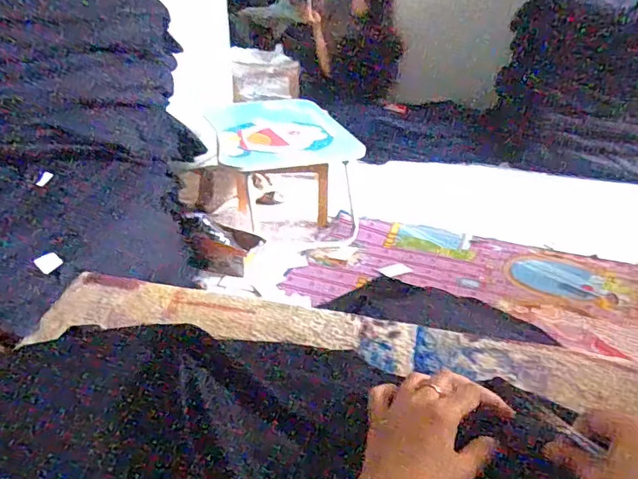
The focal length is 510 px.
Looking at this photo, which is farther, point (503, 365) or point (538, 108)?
point (538, 108)

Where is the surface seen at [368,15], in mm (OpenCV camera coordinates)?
(217, -984, 2222)

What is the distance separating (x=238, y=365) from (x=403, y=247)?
99.2cm

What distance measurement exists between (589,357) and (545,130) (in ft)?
5.494

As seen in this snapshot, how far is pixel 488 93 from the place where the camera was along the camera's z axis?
205.9cm

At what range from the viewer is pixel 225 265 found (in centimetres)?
123.1

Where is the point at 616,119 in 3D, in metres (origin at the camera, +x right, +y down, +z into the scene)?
(1.045, -0.422, 1.777)

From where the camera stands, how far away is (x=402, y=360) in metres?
0.501

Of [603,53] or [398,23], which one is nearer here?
[603,53]

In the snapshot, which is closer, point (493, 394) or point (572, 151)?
point (493, 394)

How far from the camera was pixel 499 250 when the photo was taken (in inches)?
53.85

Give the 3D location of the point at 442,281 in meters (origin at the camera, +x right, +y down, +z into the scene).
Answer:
(0.302, 0.101, 1.235)

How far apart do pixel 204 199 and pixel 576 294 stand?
110.8cm

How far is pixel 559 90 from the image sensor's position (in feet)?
6.121

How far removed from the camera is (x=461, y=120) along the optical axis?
7.076ft

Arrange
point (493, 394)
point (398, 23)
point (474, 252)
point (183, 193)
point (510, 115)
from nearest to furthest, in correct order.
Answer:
point (493, 394), point (474, 252), point (183, 193), point (510, 115), point (398, 23)

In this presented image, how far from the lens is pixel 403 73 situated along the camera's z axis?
7.495 ft

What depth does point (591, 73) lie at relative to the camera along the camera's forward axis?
1.777m

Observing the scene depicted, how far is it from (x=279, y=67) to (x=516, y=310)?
4.579ft

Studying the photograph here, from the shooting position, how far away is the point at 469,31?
2149mm

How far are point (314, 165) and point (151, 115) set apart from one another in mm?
461

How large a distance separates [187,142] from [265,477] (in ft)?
2.860

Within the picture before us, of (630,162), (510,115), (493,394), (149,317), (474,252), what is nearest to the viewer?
(493,394)
